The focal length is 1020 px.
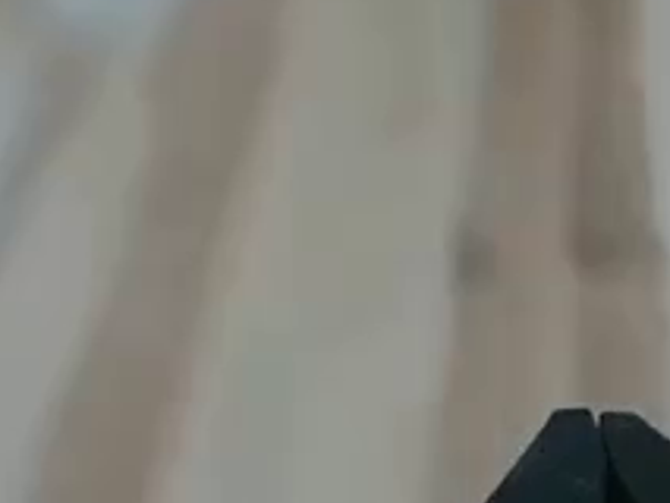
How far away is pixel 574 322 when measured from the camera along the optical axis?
35.8 cm

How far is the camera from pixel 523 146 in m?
0.418

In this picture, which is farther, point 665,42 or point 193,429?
point 665,42

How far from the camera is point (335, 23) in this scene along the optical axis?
485 millimetres

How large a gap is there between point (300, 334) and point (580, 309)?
0.101 meters

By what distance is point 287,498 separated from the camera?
1.096ft

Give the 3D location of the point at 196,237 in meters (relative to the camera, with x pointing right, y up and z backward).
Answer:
(-0.052, 0.005, -0.413)

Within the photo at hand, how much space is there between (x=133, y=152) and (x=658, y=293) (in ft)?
0.742

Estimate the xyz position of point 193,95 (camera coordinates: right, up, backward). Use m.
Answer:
(-0.060, 0.068, -0.467)

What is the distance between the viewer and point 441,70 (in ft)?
1.487

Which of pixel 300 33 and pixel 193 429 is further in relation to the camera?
pixel 300 33

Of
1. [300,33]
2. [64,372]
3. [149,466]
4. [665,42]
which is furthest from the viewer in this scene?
[300,33]

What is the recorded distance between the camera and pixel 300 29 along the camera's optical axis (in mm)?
486

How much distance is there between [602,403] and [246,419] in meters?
0.121

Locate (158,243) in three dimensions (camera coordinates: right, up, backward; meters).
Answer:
(-0.066, 0.003, -0.413)

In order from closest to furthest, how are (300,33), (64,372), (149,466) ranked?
1. (149,466)
2. (64,372)
3. (300,33)

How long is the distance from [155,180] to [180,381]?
10.1 cm

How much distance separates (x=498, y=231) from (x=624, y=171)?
5.9cm

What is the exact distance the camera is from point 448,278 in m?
0.381

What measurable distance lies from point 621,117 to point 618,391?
0.134m

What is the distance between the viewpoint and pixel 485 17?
473 mm

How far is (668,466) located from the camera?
0.283ft

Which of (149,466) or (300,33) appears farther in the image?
(300,33)
